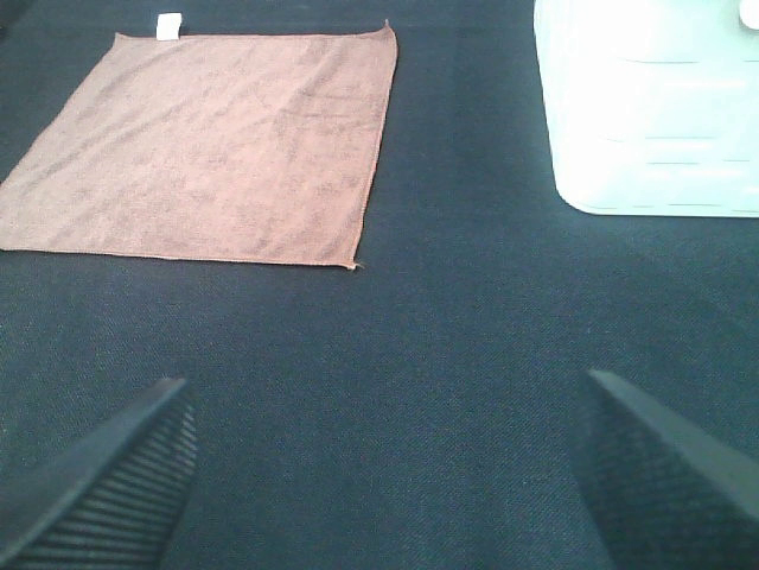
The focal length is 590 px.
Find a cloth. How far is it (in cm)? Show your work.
Pixel: (198, 147)
Opposite edges: (46, 129), (379, 147)
Span in pixels = sqrt((379 - 46)**2 + (147 - 129)**2) = 333 px
Real span ~ 31.8 cm
Depth = focal length * real span / span in pixels = 590 * 31.8 / 333 = 56.3 cm
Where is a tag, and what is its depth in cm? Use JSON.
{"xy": [167, 30], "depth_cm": 66.7}
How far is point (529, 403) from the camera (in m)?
0.372
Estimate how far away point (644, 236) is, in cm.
45.0
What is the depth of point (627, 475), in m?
0.099
